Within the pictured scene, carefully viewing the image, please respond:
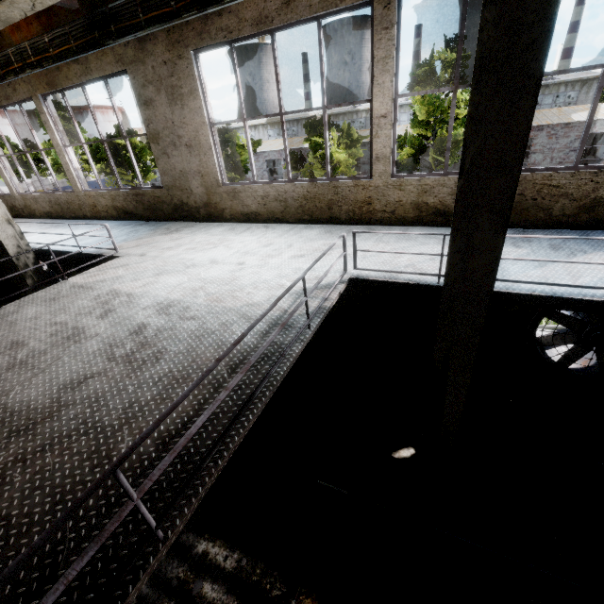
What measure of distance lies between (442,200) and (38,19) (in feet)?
34.2

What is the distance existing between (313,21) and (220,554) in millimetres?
9142

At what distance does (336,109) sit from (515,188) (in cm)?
5604

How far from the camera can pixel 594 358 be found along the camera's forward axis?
6402 millimetres

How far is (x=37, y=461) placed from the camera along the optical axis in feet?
7.30

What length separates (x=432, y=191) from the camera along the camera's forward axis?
5.61 m

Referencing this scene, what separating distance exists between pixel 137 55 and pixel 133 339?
22.7 ft

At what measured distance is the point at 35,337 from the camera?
3.82 meters

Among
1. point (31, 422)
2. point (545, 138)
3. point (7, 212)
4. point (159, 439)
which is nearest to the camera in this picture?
point (159, 439)

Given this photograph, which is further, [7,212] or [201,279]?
[7,212]

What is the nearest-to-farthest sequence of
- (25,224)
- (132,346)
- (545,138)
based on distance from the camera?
(132,346)
(25,224)
(545,138)

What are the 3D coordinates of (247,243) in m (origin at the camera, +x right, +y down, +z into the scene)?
(-1.13, -1.23, 6.27)

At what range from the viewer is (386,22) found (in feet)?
15.5

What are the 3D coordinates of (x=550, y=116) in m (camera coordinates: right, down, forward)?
(17.68, -13.18, 21.47)

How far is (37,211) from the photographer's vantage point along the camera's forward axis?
451 inches

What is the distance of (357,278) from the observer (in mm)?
4328

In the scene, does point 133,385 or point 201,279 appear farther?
point 201,279

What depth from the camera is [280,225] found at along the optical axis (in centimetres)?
722

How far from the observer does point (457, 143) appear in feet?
56.0

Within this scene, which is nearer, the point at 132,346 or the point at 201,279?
the point at 132,346

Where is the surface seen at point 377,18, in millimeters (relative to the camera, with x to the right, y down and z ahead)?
(1181, -4464, 4754)

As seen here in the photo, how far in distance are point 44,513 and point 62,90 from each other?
1061cm

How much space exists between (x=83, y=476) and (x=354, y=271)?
12.3 feet
